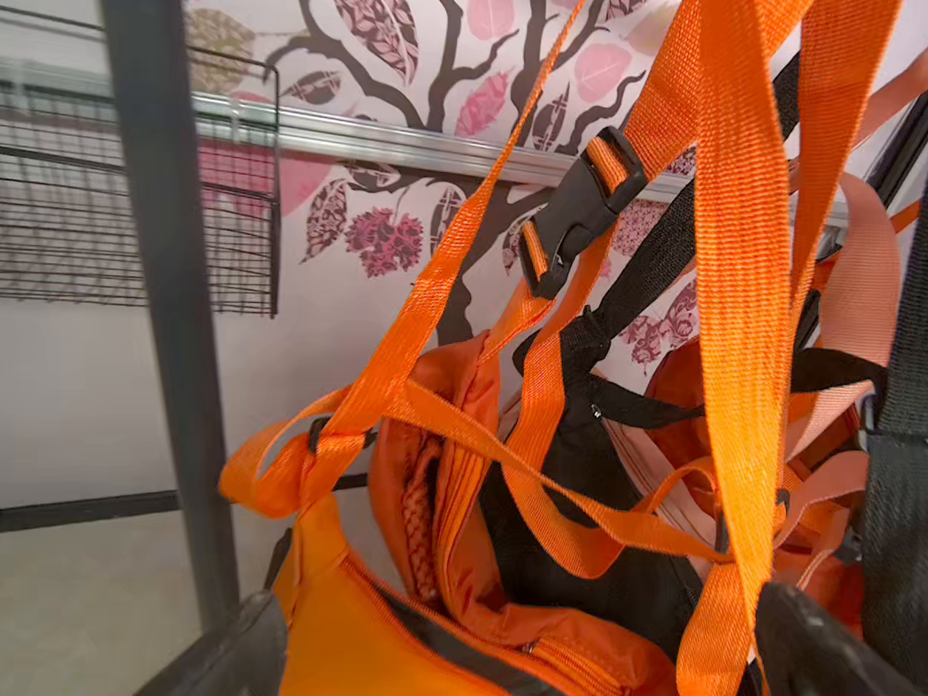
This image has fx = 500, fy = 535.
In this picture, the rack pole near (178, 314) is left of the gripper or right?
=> left
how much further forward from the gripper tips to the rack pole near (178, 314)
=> around 3.0 inches
